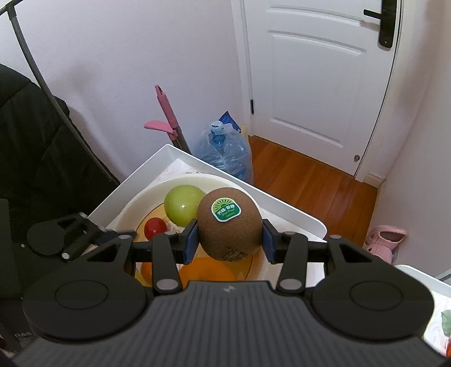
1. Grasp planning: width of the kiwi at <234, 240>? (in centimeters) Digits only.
4.0
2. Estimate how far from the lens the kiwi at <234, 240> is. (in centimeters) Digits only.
11.9
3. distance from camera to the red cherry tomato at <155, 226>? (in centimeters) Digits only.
24.5
